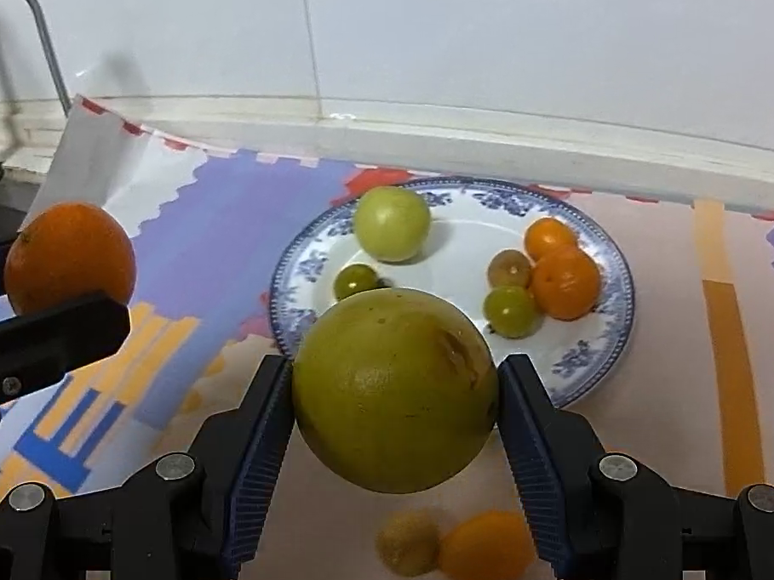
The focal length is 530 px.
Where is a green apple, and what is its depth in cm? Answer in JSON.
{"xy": [391, 224], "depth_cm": 32.0}
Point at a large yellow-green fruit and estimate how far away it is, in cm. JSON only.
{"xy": [393, 389], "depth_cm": 9.7}
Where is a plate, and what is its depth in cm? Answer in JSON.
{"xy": [608, 321], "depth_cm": 27.3}
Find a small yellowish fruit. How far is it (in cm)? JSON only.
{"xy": [408, 544], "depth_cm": 17.4}
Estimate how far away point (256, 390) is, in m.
0.10
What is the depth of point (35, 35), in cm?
49.7
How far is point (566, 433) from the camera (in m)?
0.09
